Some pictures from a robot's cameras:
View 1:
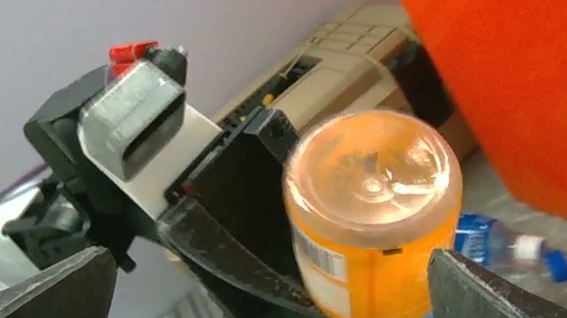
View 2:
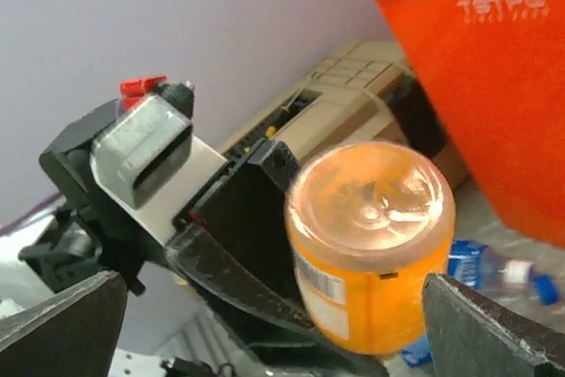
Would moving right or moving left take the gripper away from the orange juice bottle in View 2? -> left
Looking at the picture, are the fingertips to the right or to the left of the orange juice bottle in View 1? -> left
